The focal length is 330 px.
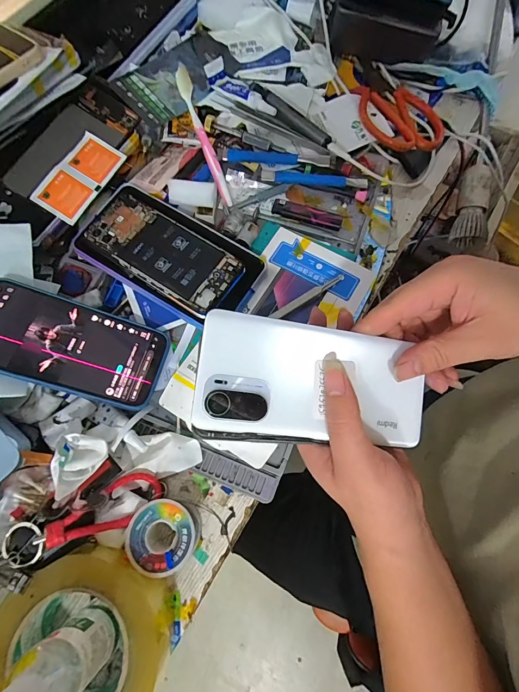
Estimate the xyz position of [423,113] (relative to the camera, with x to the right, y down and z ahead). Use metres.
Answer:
(0.212, -0.301, 0.430)

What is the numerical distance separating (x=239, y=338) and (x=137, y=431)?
0.536ft

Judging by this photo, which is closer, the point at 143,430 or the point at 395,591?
the point at 395,591

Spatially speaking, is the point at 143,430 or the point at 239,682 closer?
the point at 143,430

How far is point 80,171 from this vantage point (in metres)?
0.361

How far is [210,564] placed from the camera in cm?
28.4

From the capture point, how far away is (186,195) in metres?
0.368

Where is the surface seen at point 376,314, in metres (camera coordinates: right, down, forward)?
(0.081, -0.022, 0.230)

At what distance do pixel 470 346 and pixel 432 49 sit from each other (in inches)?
17.66

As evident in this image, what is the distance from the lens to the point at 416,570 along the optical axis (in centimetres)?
20.9

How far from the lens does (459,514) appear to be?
0.880 feet

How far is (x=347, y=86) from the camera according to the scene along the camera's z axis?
0.422 m

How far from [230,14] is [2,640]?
0.701 meters

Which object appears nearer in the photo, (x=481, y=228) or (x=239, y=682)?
(x=481, y=228)

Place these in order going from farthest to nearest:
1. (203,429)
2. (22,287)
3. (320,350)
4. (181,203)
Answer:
(181,203)
(22,287)
(320,350)
(203,429)

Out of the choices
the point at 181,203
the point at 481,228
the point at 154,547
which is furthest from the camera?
the point at 481,228

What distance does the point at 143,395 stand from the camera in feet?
1.010

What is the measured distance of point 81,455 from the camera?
269mm

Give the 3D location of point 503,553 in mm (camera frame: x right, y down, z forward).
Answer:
(171, 146, 233)

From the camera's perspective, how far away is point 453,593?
218mm

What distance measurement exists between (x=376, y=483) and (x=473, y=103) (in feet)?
1.746

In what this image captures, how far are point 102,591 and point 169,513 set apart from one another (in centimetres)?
6.5

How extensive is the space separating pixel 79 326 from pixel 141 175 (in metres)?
0.194
